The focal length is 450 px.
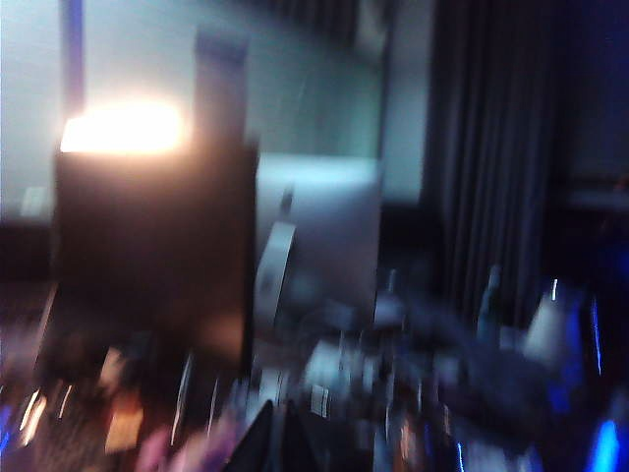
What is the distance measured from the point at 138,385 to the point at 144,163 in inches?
18.49

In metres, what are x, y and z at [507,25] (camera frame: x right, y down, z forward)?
(1.079, -1.205, 2.584)

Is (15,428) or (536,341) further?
(536,341)

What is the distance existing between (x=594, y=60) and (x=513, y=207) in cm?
86.6

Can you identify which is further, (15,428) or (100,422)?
(100,422)

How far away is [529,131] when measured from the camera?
8.307ft

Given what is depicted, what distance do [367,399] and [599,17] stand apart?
8.069 ft

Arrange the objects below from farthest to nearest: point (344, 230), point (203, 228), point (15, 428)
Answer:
point (344, 230) → point (203, 228) → point (15, 428)

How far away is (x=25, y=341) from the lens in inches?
41.84

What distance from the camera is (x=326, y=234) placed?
4.428ft

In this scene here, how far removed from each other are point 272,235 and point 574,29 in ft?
6.902

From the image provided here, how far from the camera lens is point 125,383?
95.6 cm

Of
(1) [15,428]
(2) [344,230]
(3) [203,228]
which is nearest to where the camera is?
(1) [15,428]

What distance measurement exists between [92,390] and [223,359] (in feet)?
1.148

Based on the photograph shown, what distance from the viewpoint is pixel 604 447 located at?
648mm

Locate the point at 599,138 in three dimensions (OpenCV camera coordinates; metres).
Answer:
(1.479, -0.511, 2.381)

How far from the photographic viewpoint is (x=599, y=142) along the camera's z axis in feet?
7.813

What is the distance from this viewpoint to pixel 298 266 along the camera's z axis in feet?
4.644

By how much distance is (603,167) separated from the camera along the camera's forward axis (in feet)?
7.780

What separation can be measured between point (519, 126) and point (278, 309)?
6.231 ft

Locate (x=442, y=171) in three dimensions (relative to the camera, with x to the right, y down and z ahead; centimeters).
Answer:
(76.8, -39.5, 280.4)

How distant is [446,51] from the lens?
279.1 centimetres
